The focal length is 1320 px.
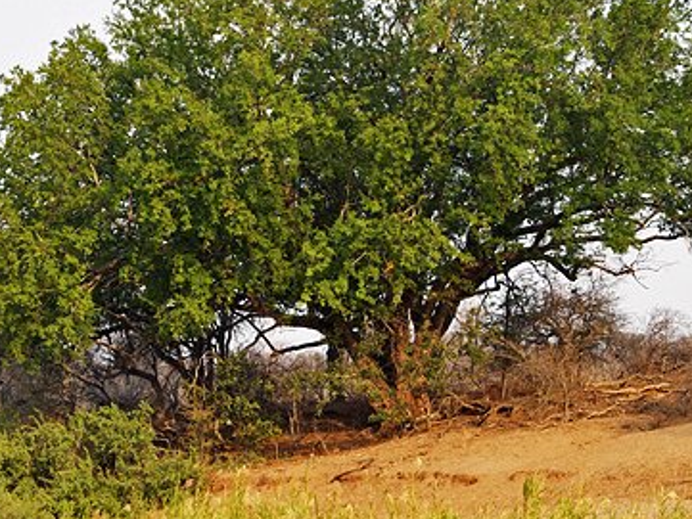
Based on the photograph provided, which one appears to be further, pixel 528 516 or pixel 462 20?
pixel 462 20

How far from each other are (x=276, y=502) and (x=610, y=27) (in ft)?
45.1

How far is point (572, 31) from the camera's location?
23.7 meters

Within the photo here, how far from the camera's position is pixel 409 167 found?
2381cm

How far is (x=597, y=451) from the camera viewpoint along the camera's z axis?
2063 centimetres

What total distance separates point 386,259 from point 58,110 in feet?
22.3

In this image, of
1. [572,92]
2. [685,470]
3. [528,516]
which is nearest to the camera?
[528,516]

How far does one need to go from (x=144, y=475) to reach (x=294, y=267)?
15.0ft

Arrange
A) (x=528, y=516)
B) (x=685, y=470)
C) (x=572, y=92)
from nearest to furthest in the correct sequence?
(x=528, y=516) < (x=685, y=470) < (x=572, y=92)

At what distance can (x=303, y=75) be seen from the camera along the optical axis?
25.3 m

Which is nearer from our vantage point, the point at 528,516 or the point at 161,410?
the point at 528,516

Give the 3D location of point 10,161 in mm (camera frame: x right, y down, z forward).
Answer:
(-6158, -1796, 24167)

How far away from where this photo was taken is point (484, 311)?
82.8ft

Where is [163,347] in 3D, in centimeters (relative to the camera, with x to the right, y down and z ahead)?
(-368, 178, 2668)

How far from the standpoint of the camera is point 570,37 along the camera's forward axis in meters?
23.8

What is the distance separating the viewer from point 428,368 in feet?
78.8

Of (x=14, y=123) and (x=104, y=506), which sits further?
(x=14, y=123)

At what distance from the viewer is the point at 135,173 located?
23071mm

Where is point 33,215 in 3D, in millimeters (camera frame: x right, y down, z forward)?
(-5662, -800, 23857)

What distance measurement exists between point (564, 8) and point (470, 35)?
5.70ft

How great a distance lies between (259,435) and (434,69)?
24.3 ft

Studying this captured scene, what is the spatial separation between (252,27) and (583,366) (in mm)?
8814

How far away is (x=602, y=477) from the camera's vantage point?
1895 cm
